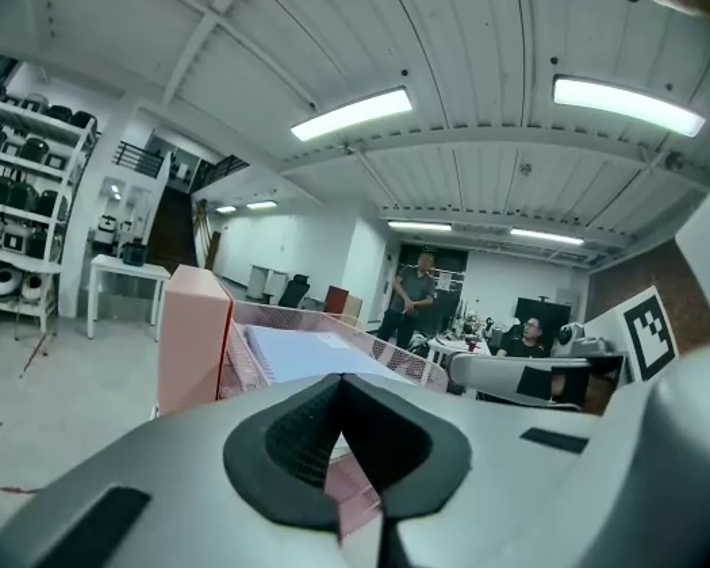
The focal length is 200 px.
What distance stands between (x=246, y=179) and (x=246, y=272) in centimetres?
238.8

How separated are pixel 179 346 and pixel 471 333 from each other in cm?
336.9

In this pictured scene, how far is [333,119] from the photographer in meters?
1.479

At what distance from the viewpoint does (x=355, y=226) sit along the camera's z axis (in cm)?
369.3

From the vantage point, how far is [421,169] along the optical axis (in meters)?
2.601

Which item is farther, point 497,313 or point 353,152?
point 497,313

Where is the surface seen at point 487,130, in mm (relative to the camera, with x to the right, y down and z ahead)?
(1325, -1474, 1521)

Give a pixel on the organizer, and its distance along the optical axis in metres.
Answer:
[196, 336], 0.153 metres

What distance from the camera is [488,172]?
2.206 m

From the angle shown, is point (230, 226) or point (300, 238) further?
point (230, 226)

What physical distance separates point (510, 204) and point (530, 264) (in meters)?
2.251

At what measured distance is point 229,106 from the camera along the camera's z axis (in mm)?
1758

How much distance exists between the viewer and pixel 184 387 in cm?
14.9

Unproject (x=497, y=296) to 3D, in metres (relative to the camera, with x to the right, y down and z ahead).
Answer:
(3.370, 0.329, 4.380)

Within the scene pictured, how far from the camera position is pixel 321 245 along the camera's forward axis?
3.991m

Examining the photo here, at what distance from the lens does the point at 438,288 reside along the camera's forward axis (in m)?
4.980

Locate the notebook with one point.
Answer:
[304,355]

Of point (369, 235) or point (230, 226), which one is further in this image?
point (230, 226)

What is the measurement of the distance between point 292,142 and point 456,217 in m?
3.094
